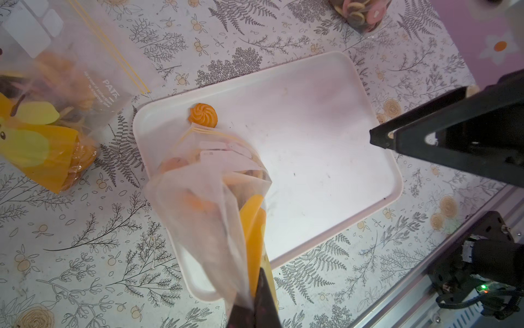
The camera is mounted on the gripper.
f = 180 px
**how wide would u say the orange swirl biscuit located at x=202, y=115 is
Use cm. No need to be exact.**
4 centimetres.

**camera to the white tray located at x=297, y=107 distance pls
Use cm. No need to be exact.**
31 centimetres.

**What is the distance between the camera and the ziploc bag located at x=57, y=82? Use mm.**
186 millimetres.

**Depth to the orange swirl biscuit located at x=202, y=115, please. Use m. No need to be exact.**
0.27 metres.

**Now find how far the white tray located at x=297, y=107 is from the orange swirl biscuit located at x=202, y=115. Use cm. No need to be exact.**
16 centimetres.

